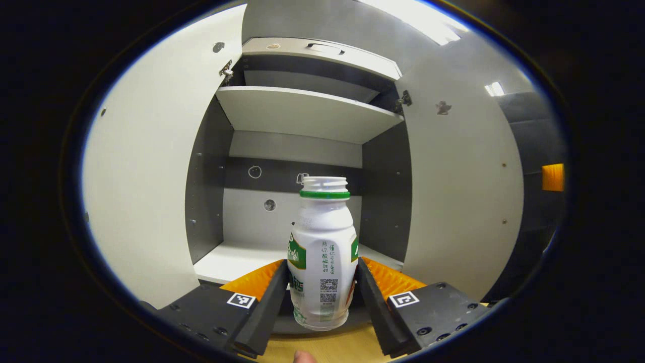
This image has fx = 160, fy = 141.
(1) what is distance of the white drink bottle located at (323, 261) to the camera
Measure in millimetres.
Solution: Roughly 100 millimetres from the viewpoint.
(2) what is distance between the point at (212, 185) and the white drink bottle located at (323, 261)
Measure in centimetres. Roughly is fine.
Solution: Approximately 41 centimetres.
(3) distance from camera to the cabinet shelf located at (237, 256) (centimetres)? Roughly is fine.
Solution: 36 centimetres or so.
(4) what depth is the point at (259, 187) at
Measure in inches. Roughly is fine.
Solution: It's 20 inches away.
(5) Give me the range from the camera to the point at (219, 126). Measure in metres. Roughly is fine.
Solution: Looks like 0.36 metres.
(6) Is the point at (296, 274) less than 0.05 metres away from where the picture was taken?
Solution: No
